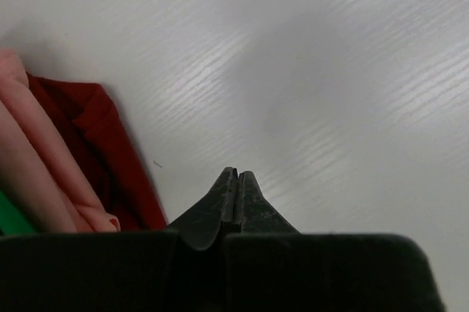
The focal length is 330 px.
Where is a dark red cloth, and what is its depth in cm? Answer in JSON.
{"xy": [81, 111], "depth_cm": 18.7}
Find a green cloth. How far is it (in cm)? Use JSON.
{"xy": [4, 219], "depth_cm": 14.5}
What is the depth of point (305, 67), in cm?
18.4
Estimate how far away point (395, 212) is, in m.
0.21
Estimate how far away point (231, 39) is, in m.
0.18
